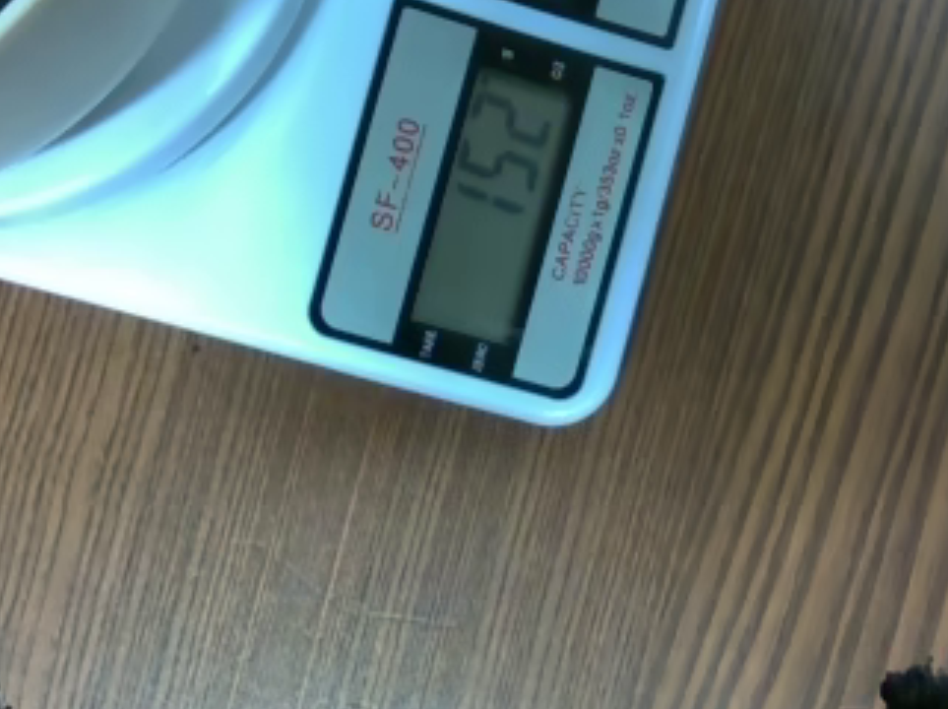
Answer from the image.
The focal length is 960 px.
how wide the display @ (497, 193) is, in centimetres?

about 2.0 centimetres

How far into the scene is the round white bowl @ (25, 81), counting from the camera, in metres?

about 0.115 metres

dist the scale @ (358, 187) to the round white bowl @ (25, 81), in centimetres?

about 7.8 centimetres

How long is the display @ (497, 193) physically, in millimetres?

about 51 millimetres

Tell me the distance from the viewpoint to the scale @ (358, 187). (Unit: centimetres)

about 18.6 centimetres

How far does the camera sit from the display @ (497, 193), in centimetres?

about 18.8 centimetres

